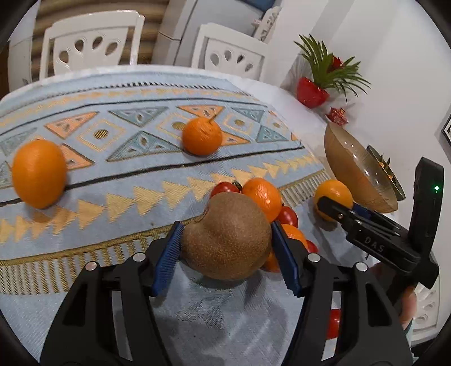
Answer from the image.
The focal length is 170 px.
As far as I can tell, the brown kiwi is 9.4 cm from the camera.
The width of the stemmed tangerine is 4.6 cm.
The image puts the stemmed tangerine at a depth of 17.4 cm.
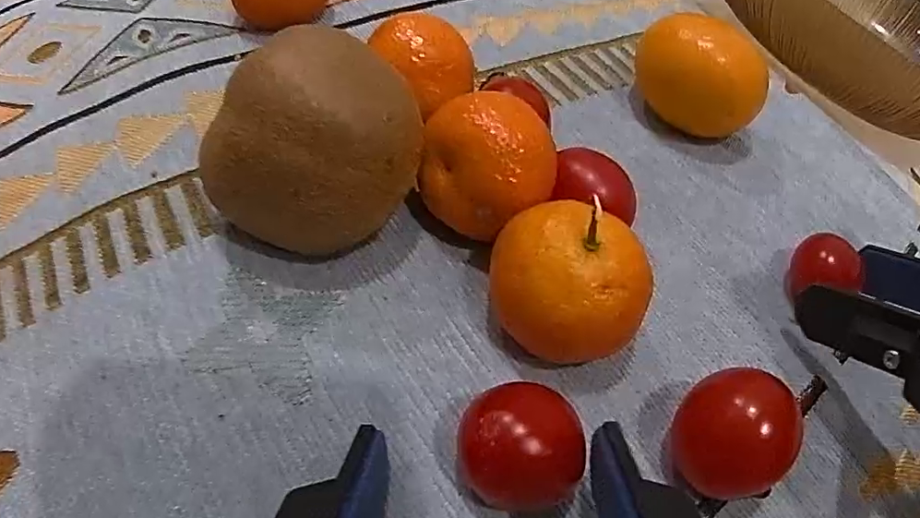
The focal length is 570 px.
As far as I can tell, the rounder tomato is 11.1 cm from the camera.
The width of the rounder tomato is 2.7 cm.
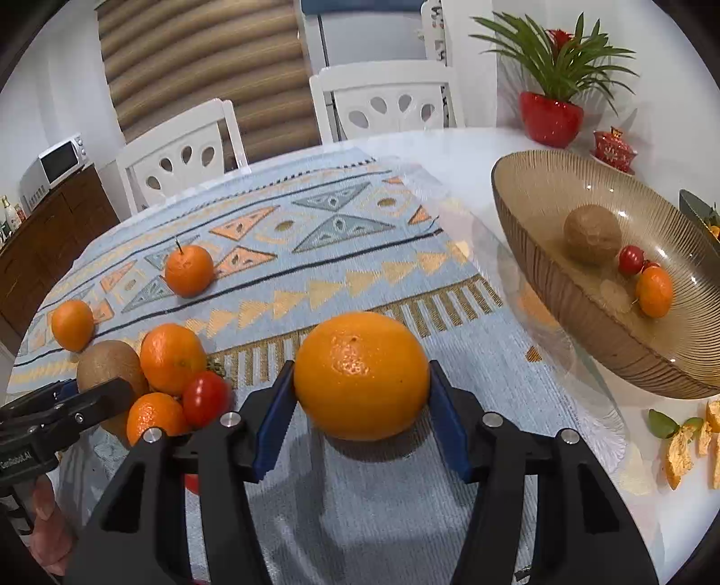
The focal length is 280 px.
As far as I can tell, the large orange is 9.7 cm from the camera.
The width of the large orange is 5.4 cm.
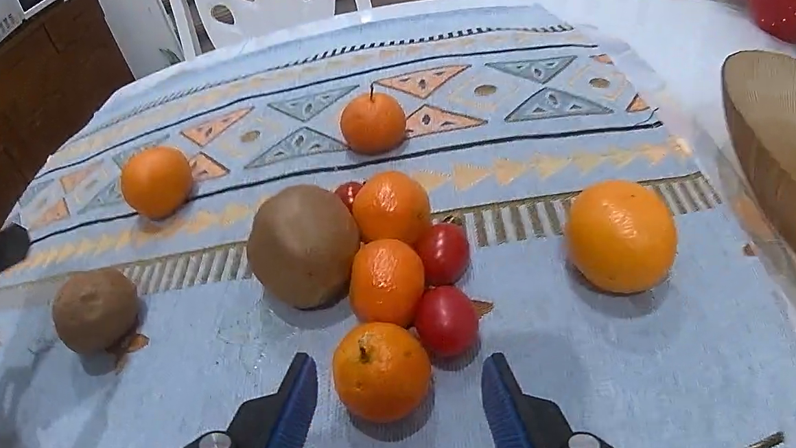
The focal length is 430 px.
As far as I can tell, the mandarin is 15.6 cm from the camera.
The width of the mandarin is 4.0 cm.
